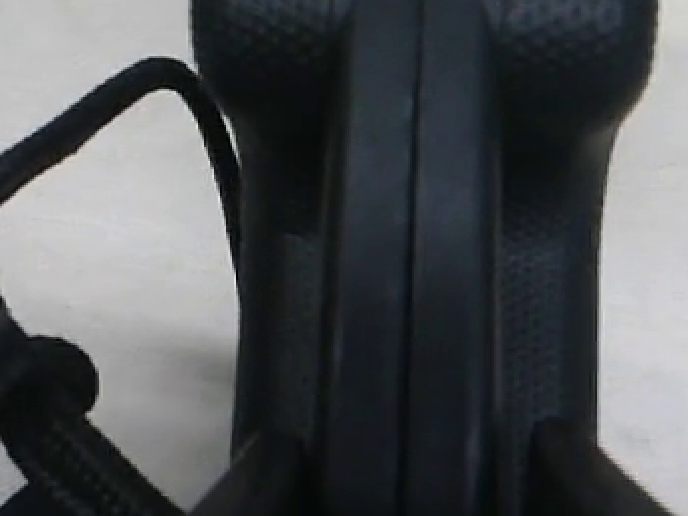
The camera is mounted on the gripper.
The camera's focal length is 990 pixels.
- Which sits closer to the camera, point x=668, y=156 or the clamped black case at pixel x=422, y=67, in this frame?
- The clamped black case at pixel x=422, y=67.
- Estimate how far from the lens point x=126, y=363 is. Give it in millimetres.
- Approximately 321 mm.
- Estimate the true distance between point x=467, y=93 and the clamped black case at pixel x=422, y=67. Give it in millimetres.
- Approximately 6 mm.
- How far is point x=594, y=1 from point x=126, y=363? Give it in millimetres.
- Approximately 238 mm.
